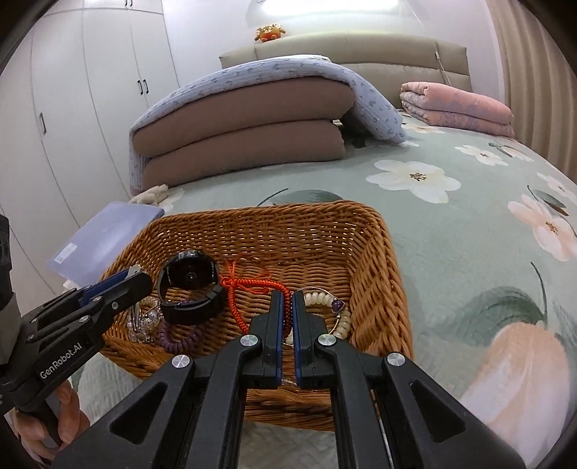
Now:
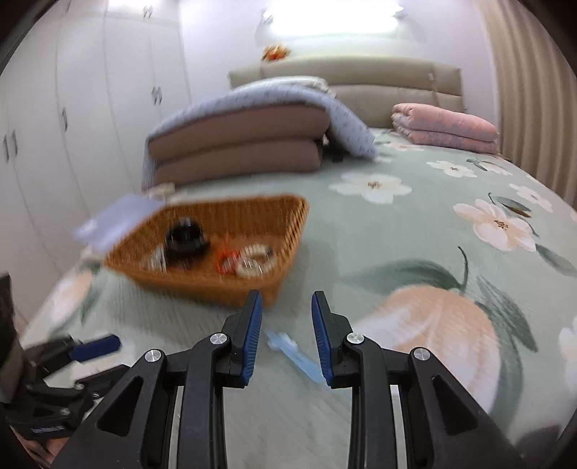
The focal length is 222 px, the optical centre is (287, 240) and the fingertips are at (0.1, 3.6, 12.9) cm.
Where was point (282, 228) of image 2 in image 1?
[340, 254]
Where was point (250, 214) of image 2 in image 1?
[284, 230]
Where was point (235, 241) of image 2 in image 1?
[265, 273]
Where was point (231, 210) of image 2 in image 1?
[253, 223]
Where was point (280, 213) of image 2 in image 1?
[333, 230]
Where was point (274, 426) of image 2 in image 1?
out of view
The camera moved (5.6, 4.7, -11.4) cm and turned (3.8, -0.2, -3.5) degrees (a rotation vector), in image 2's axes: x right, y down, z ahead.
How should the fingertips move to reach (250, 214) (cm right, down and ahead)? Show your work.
In image 1: (284, 230)
Lens distortion: small
Corrected for the turn = (284, 230) rotated by (-3.8, 0.2, 3.5) degrees = (285, 245)
Parallax in x = 285 - 250 = 35 px
Pixels from centre = 285 - 287 = -2 px
Depth = (focal length * move right - pixels from centre * move ahead) / parallax = (222 * 5.6 - (-2) * (-11.4)) / 35 = (1243.2 - 22.8) / 35 = 1220.4 / 35 = 34.9 cm
Right of the camera: about -6.0 cm
Down from the camera: about -4.1 cm
Offset = (right, down, depth) - fingertips = (-6.0, -4.1, 34.9) - (0.1, 3.6, 12.9) = (-6.1, -7.7, 22.0) cm
Would the fingertips close on that exact spot? no
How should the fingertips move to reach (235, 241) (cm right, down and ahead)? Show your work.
In image 1: (265, 273)
Lens distortion: small
Corrected for the turn = (265, 273) rotated by (-3.8, 0.2, 3.5) degrees = (263, 287)
Parallax in y = 287 - 241 = 46 px
Pixels from centre = 287 - 240 = 47 px
Depth = (focal length * move down - pixels from centre * move ahead) / parallax = (222 * 4.7 - 47 * (-11.4)) / 46 = (1043.4 - (-535.8)) / 46 = 1579.2 / 46 = 34.3 cm
Right of the camera: about -8.2 cm
Down from the camera: about 0.2 cm
Offset = (right, down, depth) - fingertips = (-8.2, 0.2, 34.3) - (0.1, 3.6, 12.9) = (-8.3, -3.4, 21.4) cm
Would the fingertips close on that exact spot? no
